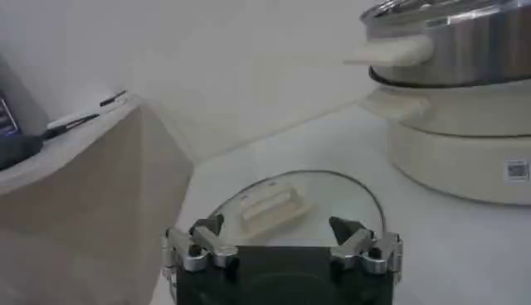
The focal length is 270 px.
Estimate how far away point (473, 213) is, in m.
0.305
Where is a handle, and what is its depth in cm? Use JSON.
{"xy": [401, 50], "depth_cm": 25.4}
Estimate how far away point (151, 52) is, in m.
0.588
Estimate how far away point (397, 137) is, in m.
0.373
